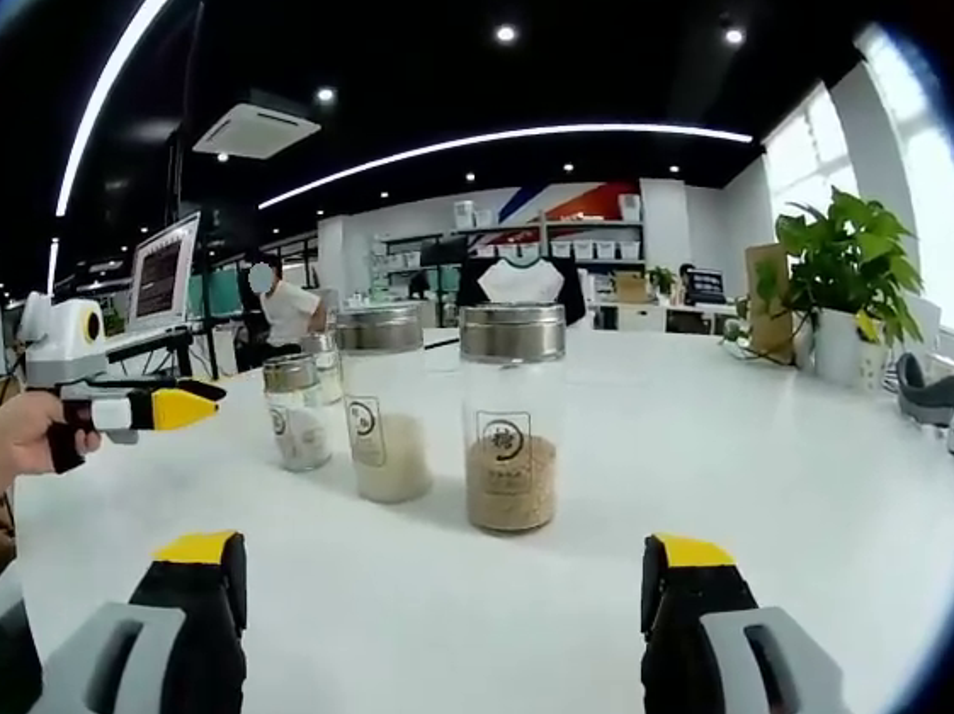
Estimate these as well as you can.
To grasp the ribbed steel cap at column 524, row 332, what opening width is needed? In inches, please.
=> Maybe 1.0in.
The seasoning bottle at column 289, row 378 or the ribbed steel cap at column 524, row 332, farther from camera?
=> the seasoning bottle
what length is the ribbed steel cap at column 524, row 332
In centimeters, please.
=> 4.8cm, roughly.
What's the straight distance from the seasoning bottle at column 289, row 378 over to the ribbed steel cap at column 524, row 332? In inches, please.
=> 6.9in
